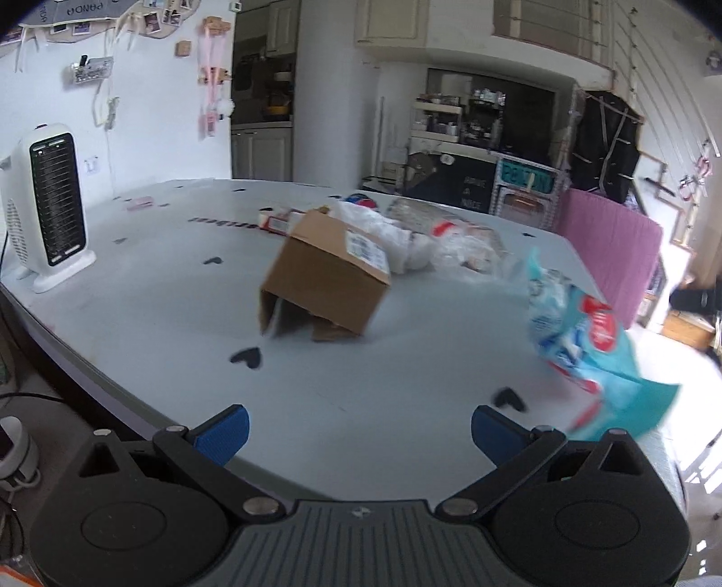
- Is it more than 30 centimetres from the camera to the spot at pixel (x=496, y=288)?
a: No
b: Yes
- b
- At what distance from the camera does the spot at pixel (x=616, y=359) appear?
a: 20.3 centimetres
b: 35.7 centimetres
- a
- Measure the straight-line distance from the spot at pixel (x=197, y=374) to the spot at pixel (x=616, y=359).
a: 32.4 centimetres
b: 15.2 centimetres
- a
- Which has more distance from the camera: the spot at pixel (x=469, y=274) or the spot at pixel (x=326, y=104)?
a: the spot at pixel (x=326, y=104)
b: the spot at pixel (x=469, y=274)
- a
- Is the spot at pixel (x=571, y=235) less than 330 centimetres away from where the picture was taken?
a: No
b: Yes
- b
